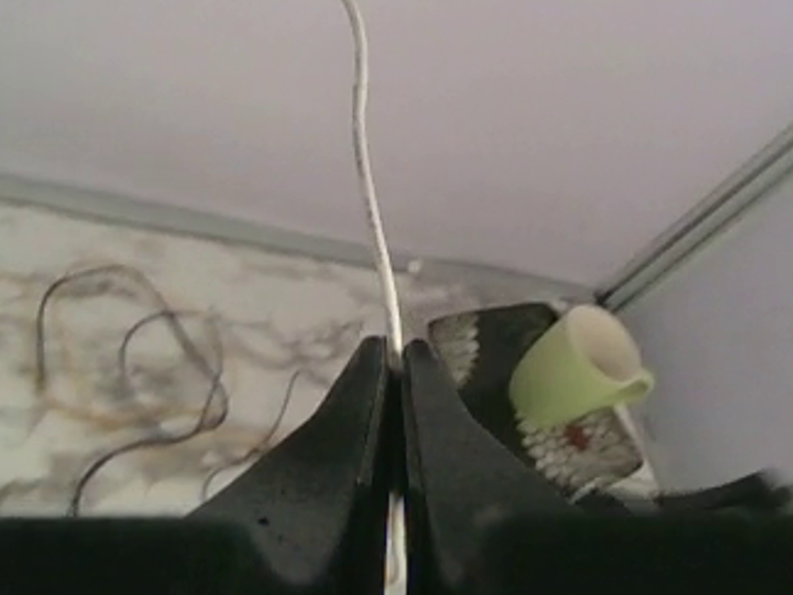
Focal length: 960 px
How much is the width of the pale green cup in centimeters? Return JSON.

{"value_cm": 8.2}

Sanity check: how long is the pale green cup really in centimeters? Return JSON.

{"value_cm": 12.3}

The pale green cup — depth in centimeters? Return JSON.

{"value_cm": 82.0}

